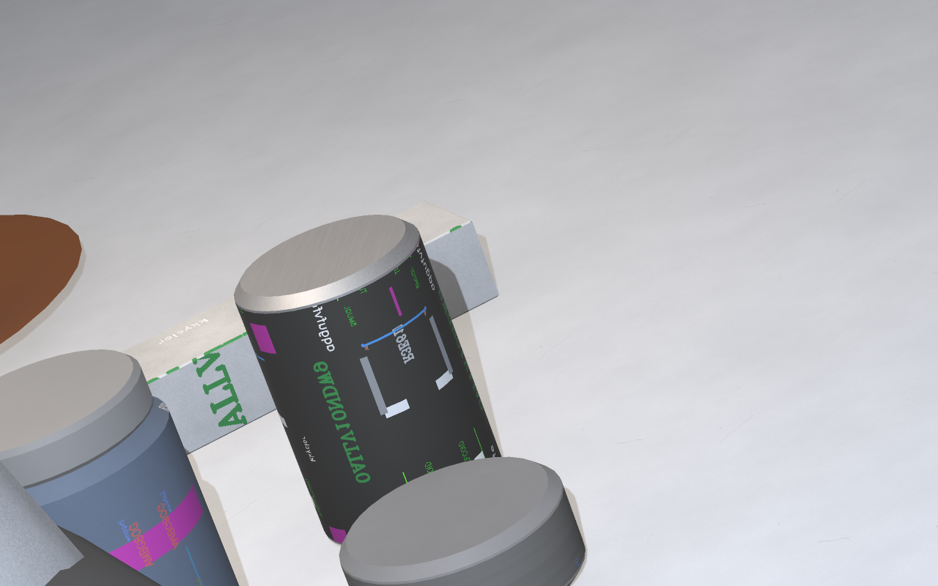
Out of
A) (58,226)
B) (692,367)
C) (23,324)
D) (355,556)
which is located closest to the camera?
(355,556)

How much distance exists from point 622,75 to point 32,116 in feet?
1.377

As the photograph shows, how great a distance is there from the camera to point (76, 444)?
1.237 meters

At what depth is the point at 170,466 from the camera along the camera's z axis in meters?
1.262

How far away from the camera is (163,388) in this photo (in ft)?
5.204

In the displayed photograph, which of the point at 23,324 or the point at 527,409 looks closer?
the point at 527,409

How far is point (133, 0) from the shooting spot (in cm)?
228.6

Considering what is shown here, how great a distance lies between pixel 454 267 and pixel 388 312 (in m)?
0.227

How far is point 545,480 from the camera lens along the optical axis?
1367 millimetres

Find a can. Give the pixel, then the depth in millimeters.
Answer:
(361, 362), 1409 millimeters

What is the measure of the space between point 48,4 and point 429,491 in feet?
3.332

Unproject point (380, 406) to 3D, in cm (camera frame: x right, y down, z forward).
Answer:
(-3.3, 4.2, 141.6)

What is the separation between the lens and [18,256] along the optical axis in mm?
1872

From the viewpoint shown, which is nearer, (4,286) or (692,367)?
(692,367)

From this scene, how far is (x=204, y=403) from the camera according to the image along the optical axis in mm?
1596

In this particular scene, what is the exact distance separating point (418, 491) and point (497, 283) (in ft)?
0.913

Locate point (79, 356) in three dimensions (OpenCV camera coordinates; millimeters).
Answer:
(-132, 22, 1294)

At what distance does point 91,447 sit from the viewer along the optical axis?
4.069ft
